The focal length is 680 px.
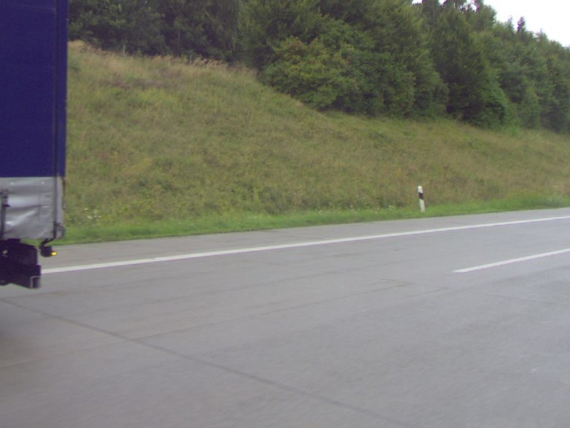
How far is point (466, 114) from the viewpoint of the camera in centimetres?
5812

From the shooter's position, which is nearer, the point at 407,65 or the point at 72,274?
the point at 72,274

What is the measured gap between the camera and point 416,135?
144 feet

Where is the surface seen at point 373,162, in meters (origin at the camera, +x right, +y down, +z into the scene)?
(4.11, -2.36, 33.86)

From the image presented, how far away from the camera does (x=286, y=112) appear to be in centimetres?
3696

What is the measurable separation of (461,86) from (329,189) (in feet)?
108

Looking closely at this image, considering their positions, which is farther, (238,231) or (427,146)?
(427,146)

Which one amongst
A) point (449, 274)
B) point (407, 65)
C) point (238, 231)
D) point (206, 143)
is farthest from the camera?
point (407, 65)

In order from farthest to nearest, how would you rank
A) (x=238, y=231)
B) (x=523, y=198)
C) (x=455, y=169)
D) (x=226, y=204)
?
(x=455, y=169)
(x=523, y=198)
(x=226, y=204)
(x=238, y=231)

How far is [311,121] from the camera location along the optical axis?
37.0 meters

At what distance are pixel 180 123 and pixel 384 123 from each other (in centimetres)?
1788

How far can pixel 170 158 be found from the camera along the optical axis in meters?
24.0

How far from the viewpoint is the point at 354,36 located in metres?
43.5

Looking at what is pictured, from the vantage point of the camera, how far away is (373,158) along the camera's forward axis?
35.3 metres

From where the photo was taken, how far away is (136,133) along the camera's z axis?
976 inches

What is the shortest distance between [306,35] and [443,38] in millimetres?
19162

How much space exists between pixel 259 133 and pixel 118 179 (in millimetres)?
11551

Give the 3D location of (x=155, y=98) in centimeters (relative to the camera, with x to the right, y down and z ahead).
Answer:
(-561, -487, 2932)

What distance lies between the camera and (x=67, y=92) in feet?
84.4

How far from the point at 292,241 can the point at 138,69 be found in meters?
20.1

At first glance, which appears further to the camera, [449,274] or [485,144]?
[485,144]

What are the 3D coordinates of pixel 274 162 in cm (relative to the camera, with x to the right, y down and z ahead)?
(-44, -200, 2809)

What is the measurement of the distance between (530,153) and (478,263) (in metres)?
46.0
